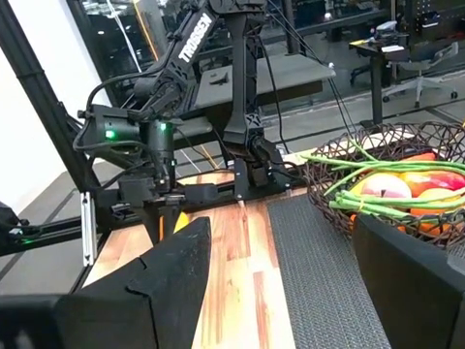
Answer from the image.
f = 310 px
side offset the pink fruit: Right: 0.192 m.
fingertips to the pink fruit along approach axis: 0.370 m.
